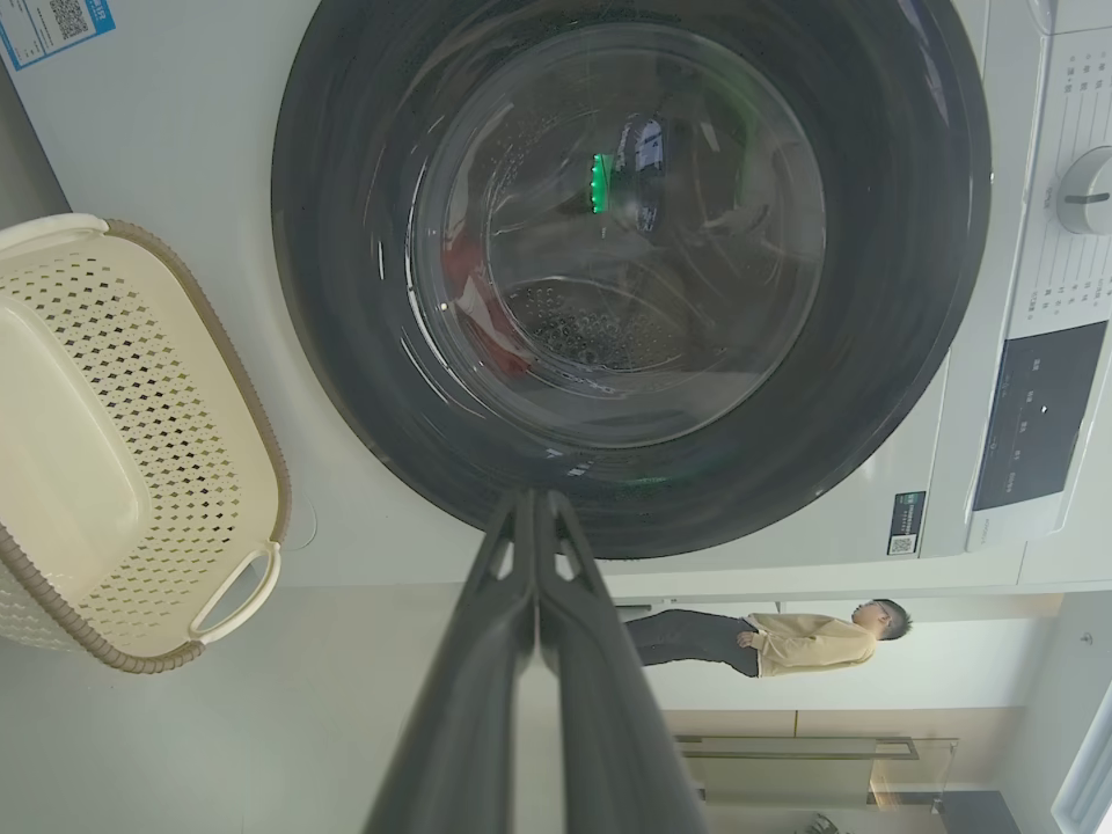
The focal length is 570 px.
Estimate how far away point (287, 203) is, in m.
0.346
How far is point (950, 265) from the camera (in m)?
0.329
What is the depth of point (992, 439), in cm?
42.6
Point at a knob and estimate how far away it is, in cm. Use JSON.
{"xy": [1107, 187], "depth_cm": 32.8}
